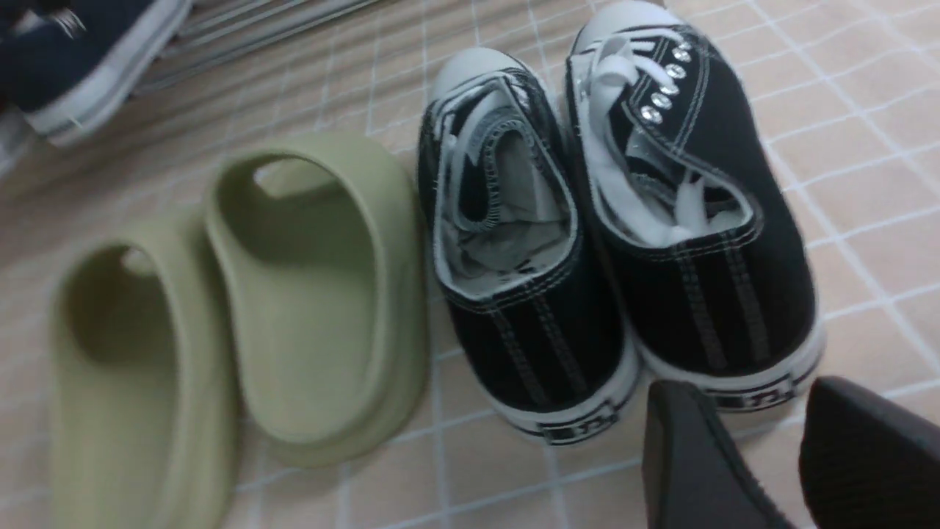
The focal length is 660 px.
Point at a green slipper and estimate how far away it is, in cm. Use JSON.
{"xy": [314, 230], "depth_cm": 41.3}
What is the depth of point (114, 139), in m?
0.715
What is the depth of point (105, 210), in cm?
60.8
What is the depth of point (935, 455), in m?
0.088
